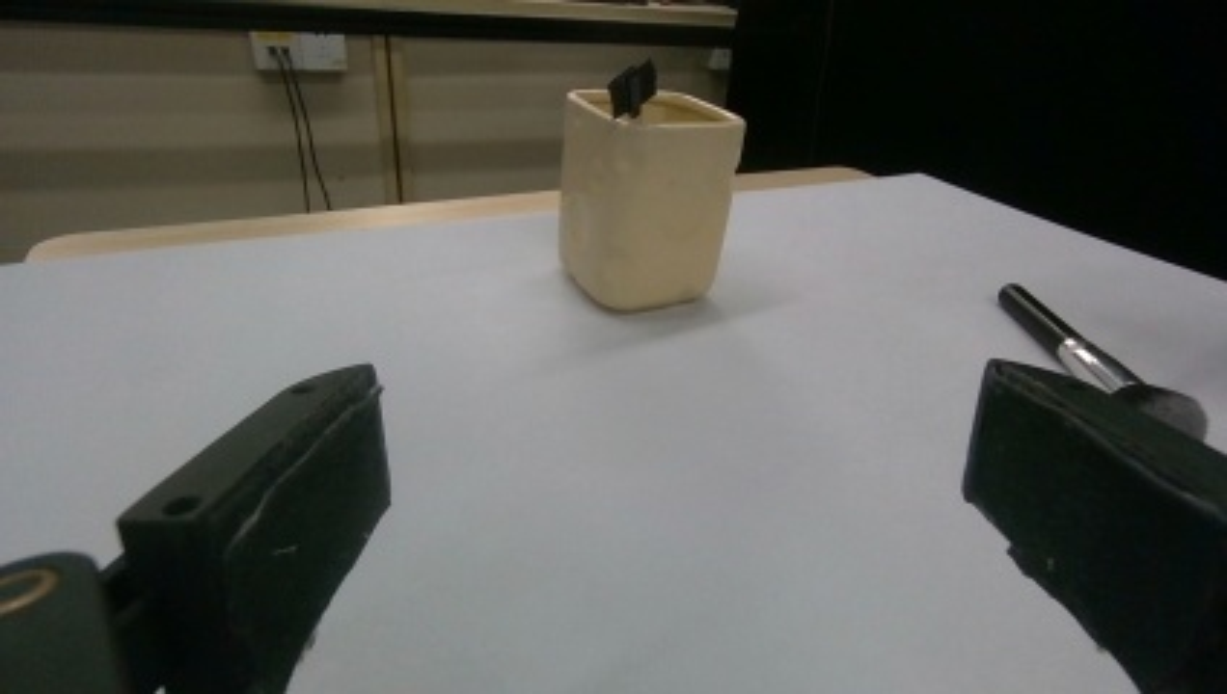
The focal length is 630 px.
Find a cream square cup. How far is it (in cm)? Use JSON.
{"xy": [649, 198], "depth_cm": 32.3}
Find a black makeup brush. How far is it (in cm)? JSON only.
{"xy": [1089, 357], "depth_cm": 34.2}
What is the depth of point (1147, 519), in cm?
6.4
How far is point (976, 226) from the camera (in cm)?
56.7
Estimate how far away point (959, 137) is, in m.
1.154
